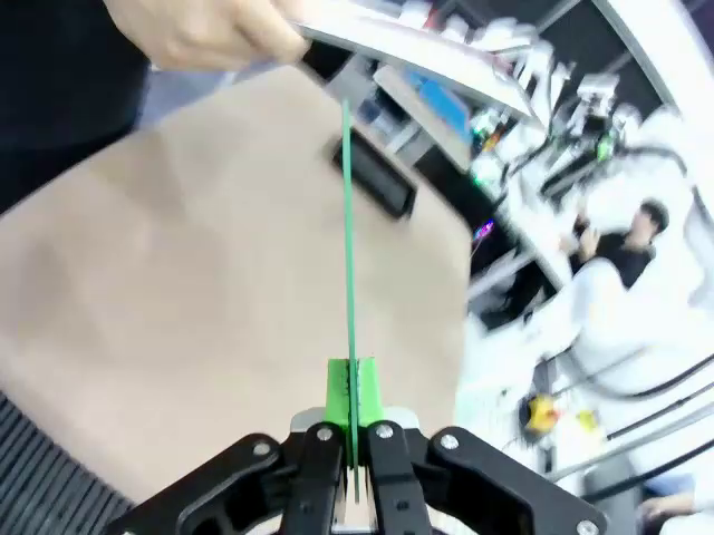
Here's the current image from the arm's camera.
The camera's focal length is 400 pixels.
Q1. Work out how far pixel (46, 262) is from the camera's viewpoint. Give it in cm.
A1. 28.8 cm.

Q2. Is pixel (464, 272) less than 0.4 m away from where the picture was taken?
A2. No.

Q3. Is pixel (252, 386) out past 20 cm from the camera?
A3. Yes.

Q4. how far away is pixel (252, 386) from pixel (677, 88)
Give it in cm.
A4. 505.1 cm.

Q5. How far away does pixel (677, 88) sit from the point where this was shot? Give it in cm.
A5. 310.4 cm.

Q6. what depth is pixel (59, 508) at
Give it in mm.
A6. 183 mm.

